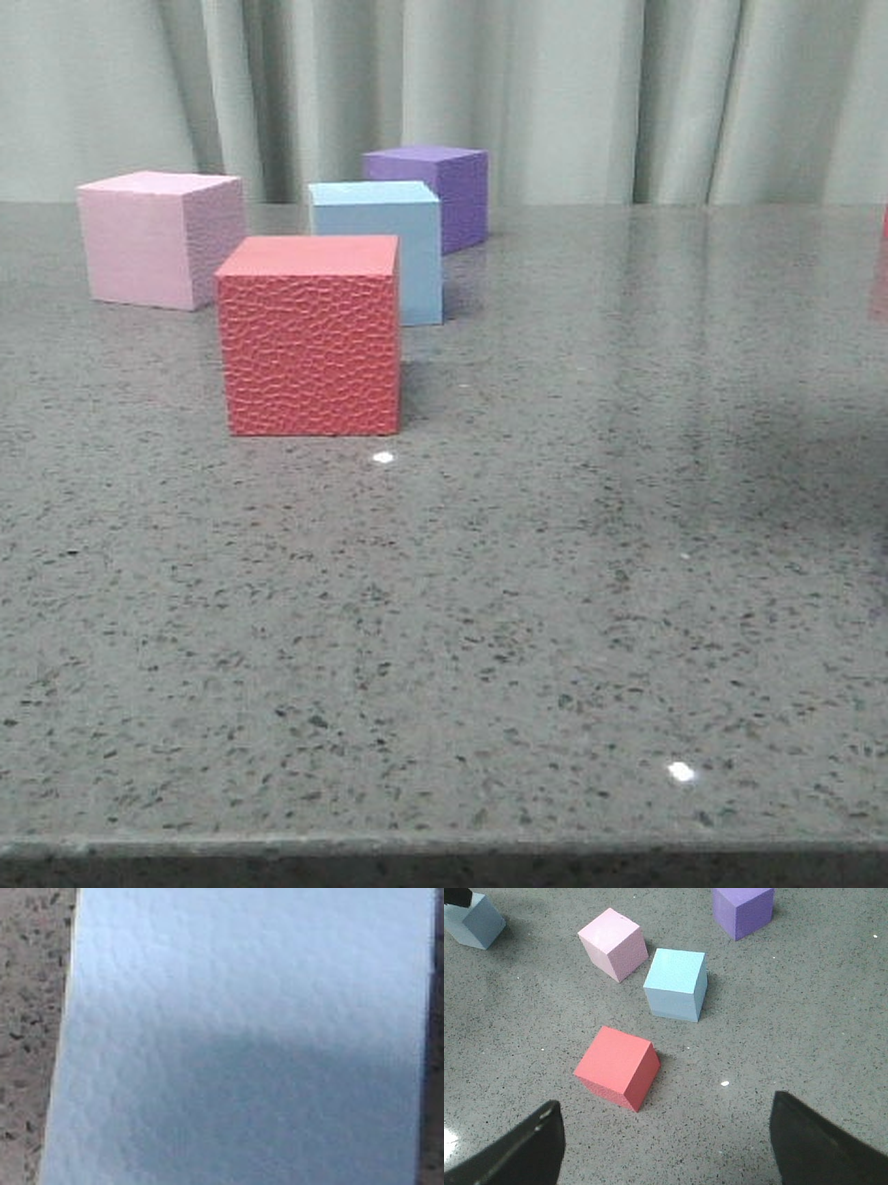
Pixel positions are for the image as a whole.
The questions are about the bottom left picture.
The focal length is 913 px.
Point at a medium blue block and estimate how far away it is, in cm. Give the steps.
Position in the image: (237, 1049)
Edge pixels: (57, 1035), (425, 1075)
Apparent span = √((425 − 57)² + (1075 − 1035)²) = 370 px
True span ≈ 6.0 cm
Depth = focal length × true span / apparent span = 913 × 6.0 / 370 = 14.8 cm
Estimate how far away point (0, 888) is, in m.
0.221
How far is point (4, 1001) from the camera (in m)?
0.216
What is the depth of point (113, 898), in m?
0.155
